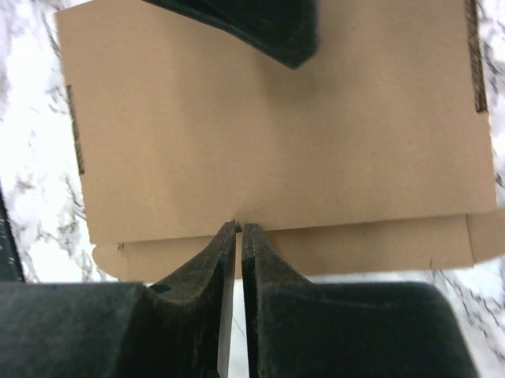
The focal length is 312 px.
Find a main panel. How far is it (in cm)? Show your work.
Location: (268, 118)
Endpoints: (75, 125), (475, 93)
Apparent size = sqrt((475 - 75)^2 + (125 - 93)^2) = 401 px
Physical size ≈ 19.2 cm
Depth = focal length * physical size / apparent size = 312 * 19.2 / 401 = 14.9 cm
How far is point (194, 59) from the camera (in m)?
0.150
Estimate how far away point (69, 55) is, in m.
0.166
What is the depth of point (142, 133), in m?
0.160
